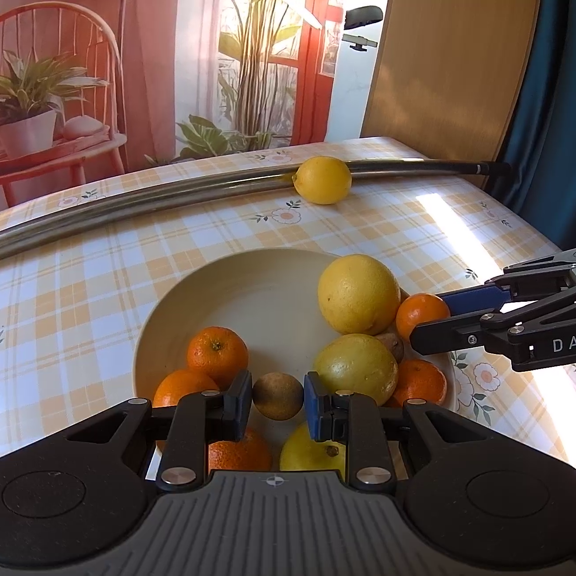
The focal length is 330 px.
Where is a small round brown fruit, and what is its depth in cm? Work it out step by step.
Location: (278, 395)
Edges: (277, 372), (277, 420)
Apparent size = 420 − 372 = 48 px
Real size ≈ 2.2 cm
Distance = focal length × real size ÷ apparent size = 330 × 2.2 ÷ 48 = 15.1 cm
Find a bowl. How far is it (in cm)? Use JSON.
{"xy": [260, 294], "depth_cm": 24.7}
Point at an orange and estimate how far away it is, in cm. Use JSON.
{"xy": [420, 309], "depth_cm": 18.6}
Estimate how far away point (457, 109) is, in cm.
54.0
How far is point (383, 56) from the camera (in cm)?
53.0
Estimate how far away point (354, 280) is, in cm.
20.0
